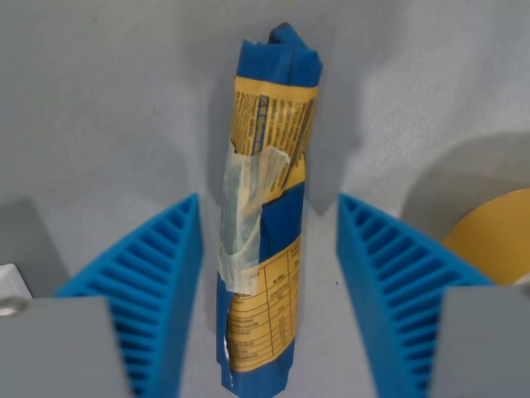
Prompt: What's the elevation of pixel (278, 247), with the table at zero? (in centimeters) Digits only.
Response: 3

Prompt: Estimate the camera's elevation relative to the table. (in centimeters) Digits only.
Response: 20

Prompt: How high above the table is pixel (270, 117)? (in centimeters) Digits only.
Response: 4

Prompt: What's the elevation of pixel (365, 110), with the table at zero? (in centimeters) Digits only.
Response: 0

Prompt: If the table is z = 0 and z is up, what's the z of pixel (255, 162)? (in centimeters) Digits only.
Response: 4

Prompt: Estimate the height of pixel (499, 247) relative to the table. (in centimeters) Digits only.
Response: 3

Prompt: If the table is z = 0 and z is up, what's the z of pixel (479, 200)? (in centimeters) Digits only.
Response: 0

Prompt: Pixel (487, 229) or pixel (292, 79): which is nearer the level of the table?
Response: pixel (487, 229)

